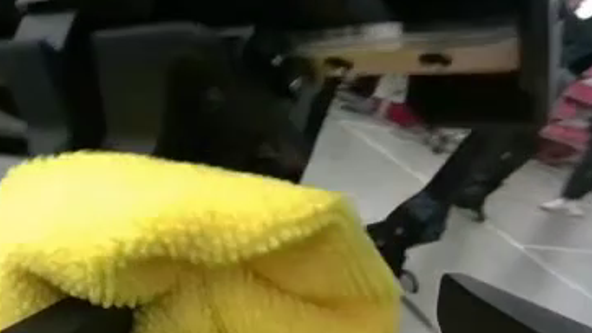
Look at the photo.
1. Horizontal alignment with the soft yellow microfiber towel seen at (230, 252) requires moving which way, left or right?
The lateral correction needed for the soft yellow microfiber towel is to the left.
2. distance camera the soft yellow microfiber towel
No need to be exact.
From where the picture was taken, the soft yellow microfiber towel is about 0.08 metres away.
